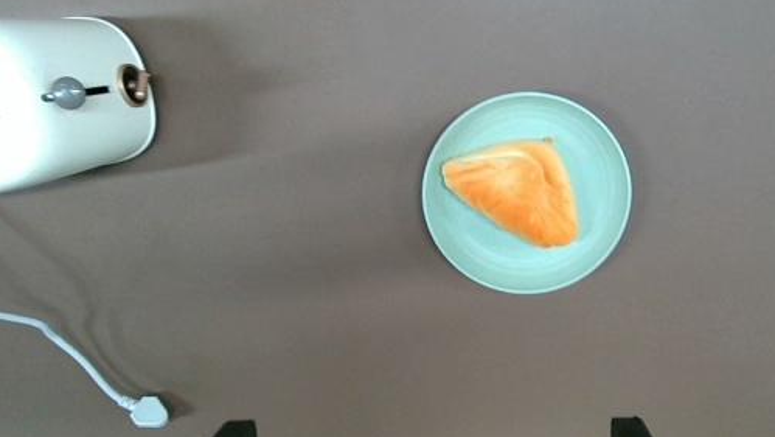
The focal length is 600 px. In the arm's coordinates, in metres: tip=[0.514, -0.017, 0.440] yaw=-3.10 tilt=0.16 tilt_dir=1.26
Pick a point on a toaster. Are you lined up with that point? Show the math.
Toaster: at (52, 114)
Going straight down, the gripper lands at: (494, 135)
Gap right in the picture ~ -0.325 m
Gap up in the picture ~ 0.047 m
Picture right, in the arm's axes = (cos(yaw), sin(yaw)) = (cos(-3.10), sin(-3.10)) = (-0.999, -0.042)
Picture up, in the arm's axes = (-sin(yaw), cos(yaw)) = (0.042, -0.999)
Move = gap right * picture right + gap up * picture up = -0.325 * (-0.999, -0.042) + 0.047 * (0.042, -0.999) = (0.327, -0.033) m
New position = tip + move = (0.514, -0.017) + (0.327, -0.033) = (0.841, -0.050) m
Length of the move = sqrt(0.327**2 + (-0.033)**2) = 0.329 m
Lined up (within 0.02 m)? 0.329 >= 0.02, so no
